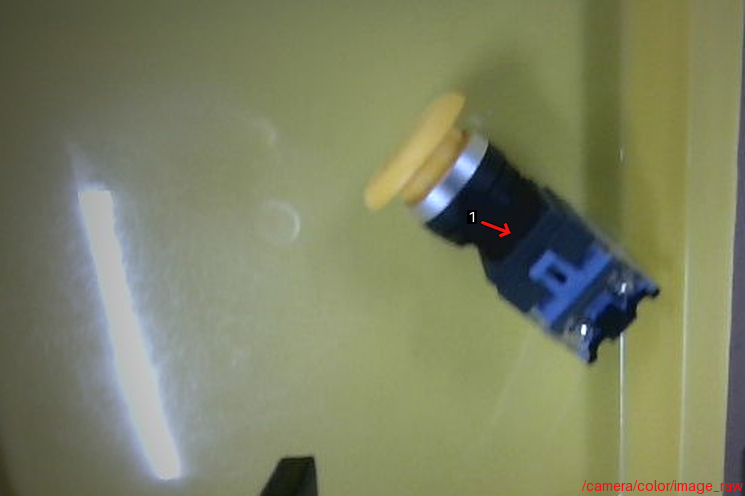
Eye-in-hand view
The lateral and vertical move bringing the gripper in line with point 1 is 3 millimetres left and 51 millimetres up.
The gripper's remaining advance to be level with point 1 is 24 millimetres.
